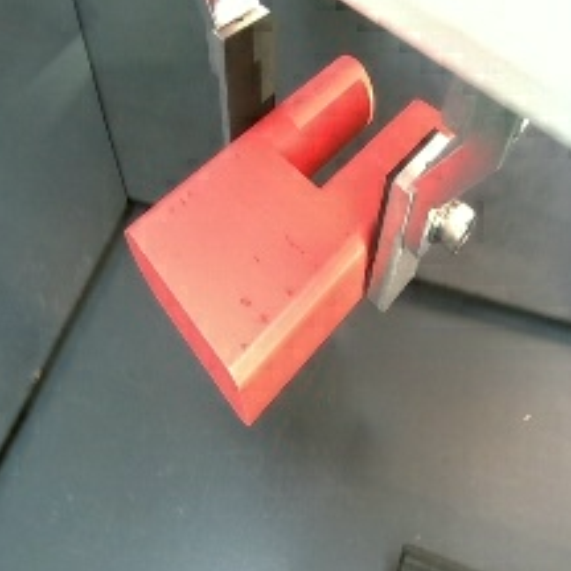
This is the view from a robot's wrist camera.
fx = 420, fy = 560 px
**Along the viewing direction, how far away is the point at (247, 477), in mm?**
213 millimeters.

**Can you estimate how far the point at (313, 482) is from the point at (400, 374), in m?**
0.068 meters.

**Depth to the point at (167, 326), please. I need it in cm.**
25.4 centimeters.

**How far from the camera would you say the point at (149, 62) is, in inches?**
10.8 inches.

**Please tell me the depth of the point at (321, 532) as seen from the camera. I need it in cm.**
20.0 centimeters.

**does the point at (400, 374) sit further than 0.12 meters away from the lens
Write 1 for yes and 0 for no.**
1

